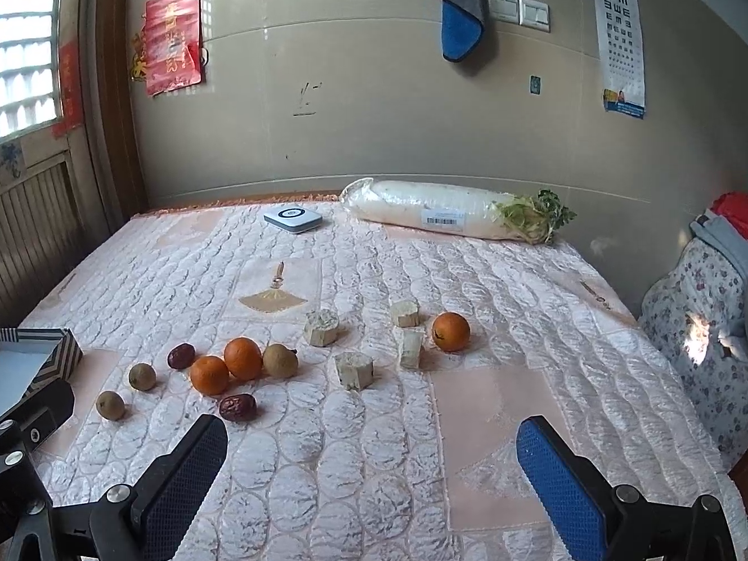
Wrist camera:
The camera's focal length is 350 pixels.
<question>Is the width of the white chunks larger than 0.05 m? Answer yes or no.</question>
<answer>no</answer>
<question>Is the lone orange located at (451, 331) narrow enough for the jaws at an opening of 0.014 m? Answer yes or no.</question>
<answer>no</answer>
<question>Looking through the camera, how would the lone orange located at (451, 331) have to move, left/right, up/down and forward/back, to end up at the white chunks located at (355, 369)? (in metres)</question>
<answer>left by 0.078 m, down by 0.027 m and back by 0.025 m</answer>
